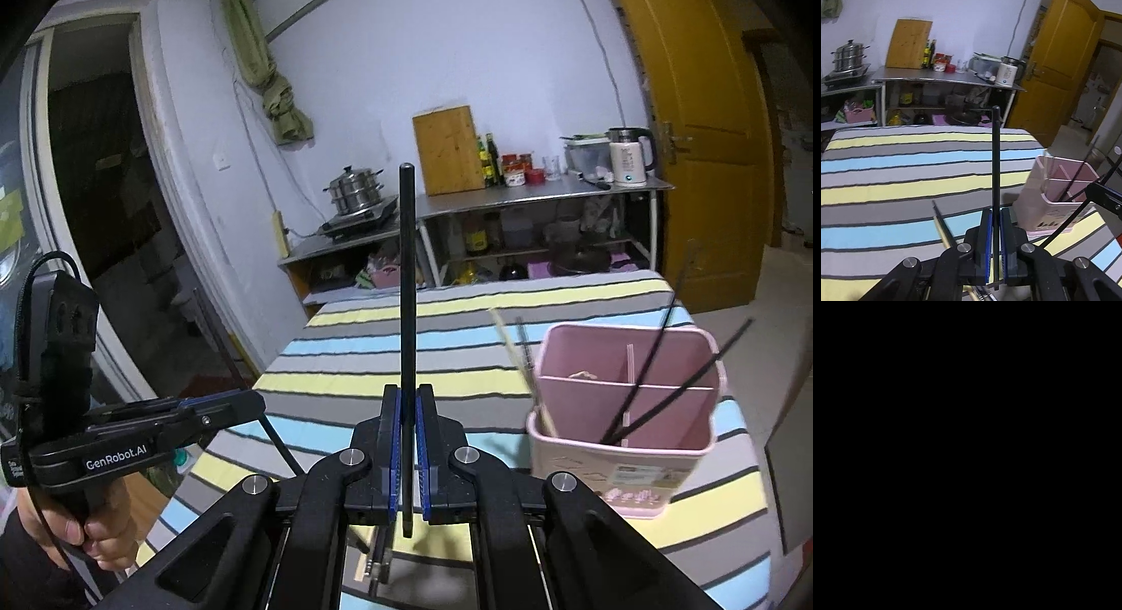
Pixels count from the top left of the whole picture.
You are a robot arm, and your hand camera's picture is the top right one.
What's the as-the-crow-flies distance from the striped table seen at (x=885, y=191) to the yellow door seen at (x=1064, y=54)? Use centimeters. about 181.5 cm
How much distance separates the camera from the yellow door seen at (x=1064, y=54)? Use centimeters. about 136.0 cm
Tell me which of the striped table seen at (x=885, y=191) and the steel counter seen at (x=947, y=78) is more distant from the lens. the steel counter
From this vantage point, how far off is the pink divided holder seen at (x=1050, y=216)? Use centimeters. about 28.8 cm
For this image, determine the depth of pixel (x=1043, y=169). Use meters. about 0.286 m
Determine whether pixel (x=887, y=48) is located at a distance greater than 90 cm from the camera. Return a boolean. true
